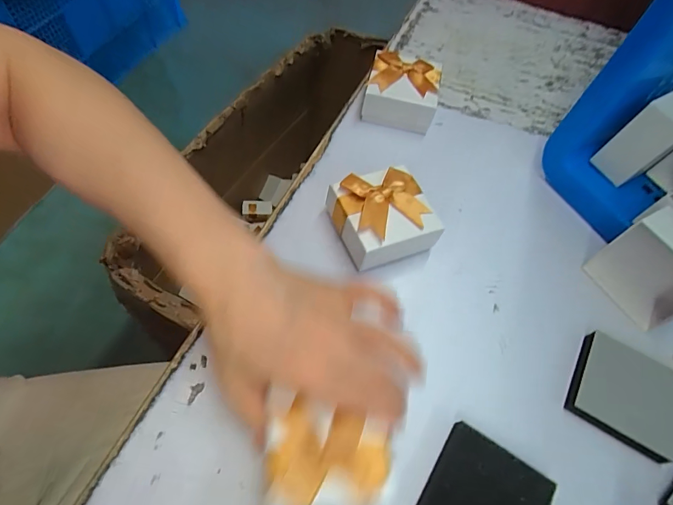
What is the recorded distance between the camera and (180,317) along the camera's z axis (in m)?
0.533

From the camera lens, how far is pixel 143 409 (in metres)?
0.262

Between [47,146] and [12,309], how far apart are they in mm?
1121

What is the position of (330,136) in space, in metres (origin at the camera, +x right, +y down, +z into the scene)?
(-0.007, -0.116, 0.409)

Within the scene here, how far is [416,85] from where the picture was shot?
408 mm

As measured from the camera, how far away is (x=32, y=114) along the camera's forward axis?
9.26 inches

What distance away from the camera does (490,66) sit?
1.603ft

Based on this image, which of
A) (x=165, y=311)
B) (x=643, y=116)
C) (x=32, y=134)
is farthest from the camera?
(x=165, y=311)

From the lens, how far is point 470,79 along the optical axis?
475 millimetres

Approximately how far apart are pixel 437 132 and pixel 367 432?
31.7cm

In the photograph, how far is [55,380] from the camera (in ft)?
1.348

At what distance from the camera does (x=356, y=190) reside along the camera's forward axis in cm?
32.4

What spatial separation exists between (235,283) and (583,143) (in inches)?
13.40

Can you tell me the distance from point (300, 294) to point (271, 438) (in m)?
0.083

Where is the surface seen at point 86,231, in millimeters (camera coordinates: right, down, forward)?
(-685, -57, 1090)

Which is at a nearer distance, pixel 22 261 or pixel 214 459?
pixel 214 459

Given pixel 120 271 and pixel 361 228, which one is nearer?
pixel 361 228

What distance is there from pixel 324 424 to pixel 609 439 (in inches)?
7.85

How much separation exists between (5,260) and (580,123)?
1.340 meters

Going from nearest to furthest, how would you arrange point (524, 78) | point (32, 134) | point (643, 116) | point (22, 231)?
point (32, 134) → point (643, 116) → point (524, 78) → point (22, 231)

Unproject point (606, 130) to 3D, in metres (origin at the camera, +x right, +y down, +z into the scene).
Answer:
(0.235, -0.106, 0.370)

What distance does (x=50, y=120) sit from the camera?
23.3 centimetres

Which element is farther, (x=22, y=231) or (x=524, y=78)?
(x=22, y=231)
